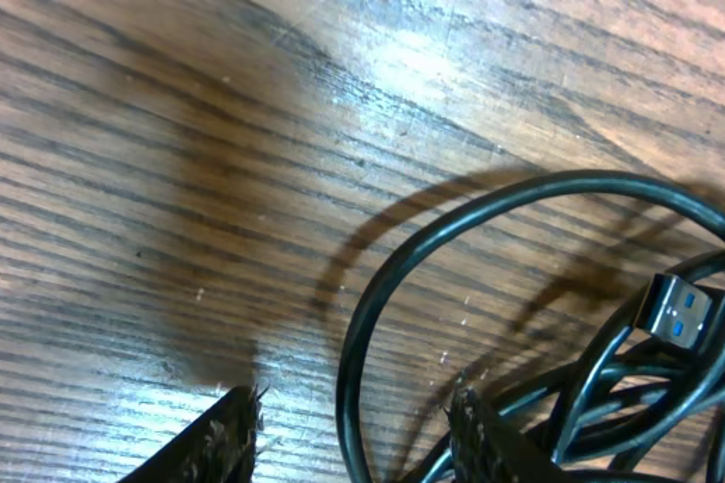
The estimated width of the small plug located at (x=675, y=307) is 1.3 centimetres.
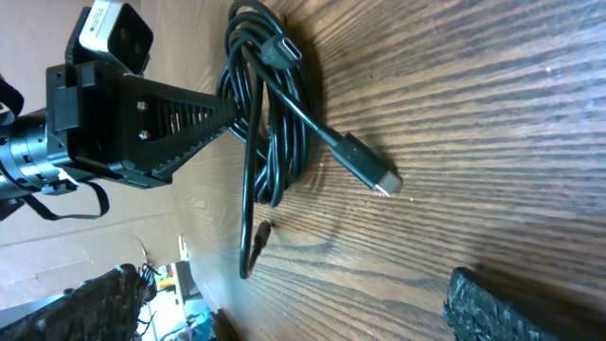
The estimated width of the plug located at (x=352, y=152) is 1.1 centimetres.
